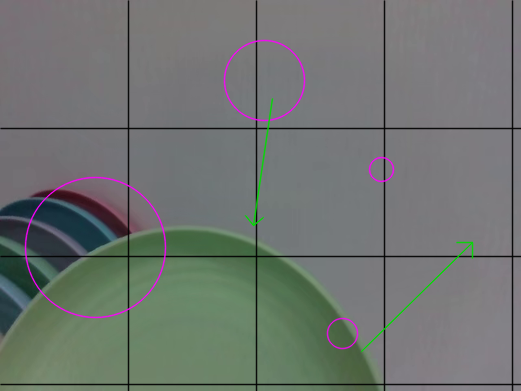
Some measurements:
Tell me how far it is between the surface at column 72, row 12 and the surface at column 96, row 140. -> Roughly 11.8 centimeters
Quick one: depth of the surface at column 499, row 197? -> Roughly 38.2 centimeters
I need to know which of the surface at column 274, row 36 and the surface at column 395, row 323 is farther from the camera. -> The surface at column 395, row 323
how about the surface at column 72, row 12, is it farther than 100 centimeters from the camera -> No
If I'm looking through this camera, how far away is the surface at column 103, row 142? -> Roughly 48.1 centimeters
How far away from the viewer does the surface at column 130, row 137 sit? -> Roughly 47.0 centimeters
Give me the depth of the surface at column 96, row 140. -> Roughly 48.3 centimeters
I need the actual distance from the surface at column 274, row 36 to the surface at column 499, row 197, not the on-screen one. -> Roughly 21.3 centimeters
